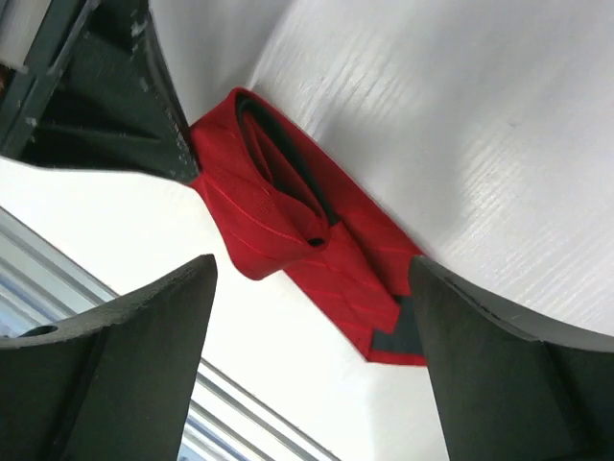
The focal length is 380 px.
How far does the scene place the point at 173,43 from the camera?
0.208 metres

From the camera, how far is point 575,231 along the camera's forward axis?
18.7 cm

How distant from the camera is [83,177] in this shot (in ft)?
0.825

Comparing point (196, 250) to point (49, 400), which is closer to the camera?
point (49, 400)

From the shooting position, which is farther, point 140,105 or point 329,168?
point 329,168

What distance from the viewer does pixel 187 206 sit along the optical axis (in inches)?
9.50

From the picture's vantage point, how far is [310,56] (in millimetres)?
192

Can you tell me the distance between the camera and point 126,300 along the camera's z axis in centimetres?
9.6

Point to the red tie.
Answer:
(288,230)

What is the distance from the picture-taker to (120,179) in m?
0.245

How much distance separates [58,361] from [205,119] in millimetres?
142

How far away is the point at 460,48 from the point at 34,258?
0.342 meters

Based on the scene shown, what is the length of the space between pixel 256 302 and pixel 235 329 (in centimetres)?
3.3

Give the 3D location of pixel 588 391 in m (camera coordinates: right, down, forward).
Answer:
(0.045, 0.026, 0.058)

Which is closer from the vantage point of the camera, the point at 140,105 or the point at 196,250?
the point at 140,105

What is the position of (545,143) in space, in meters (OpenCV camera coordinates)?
(0.117, -0.046, 0.177)

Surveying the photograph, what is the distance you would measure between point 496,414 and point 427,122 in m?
0.146

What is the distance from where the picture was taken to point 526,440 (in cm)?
7.4
